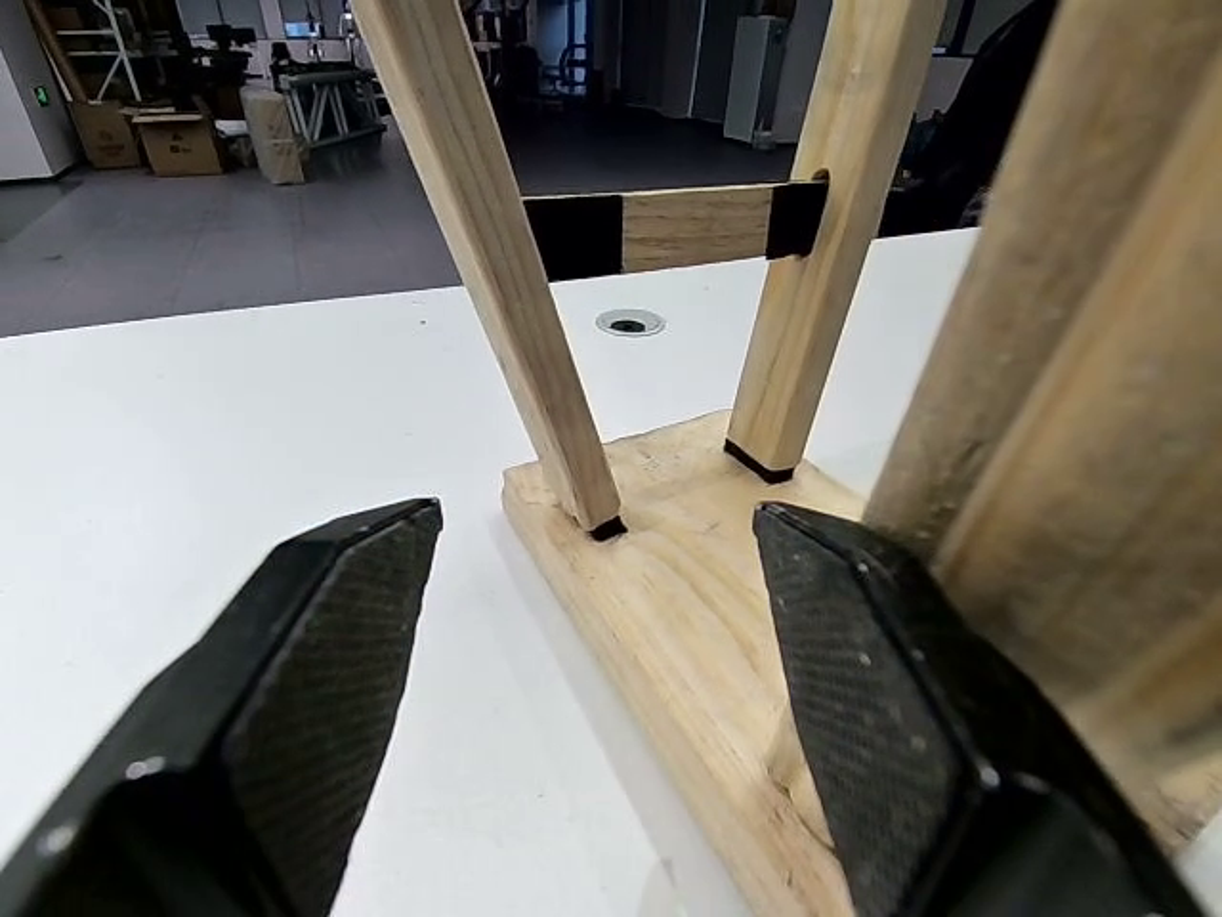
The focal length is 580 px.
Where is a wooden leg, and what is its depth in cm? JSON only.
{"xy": [422, 52], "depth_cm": 12.7}
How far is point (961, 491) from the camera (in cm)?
7.0
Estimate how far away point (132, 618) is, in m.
0.227
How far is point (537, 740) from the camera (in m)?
0.194
